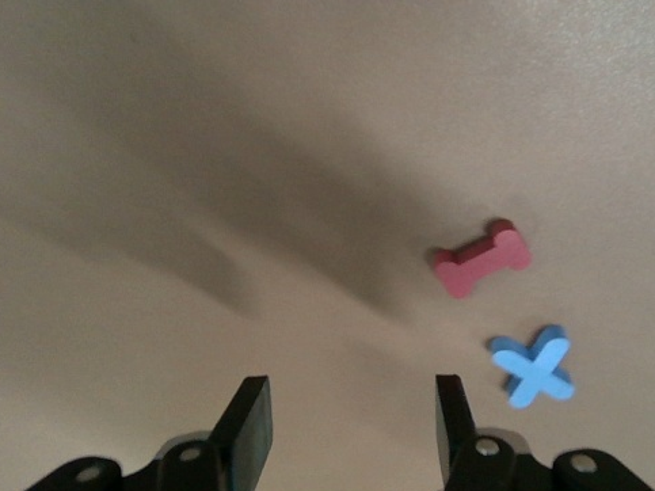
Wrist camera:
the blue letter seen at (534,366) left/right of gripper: Right
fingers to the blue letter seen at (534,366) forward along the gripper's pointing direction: 35 mm
